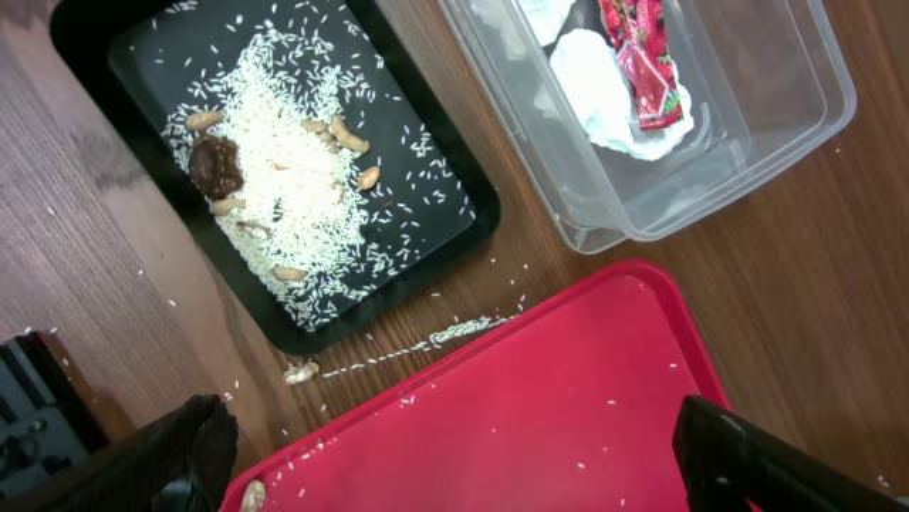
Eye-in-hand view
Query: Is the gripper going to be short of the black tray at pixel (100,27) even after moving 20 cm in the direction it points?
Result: yes
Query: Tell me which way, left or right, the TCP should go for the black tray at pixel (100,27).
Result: left
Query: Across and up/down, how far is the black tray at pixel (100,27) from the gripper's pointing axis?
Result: left by 23.8 cm, up by 7.5 cm
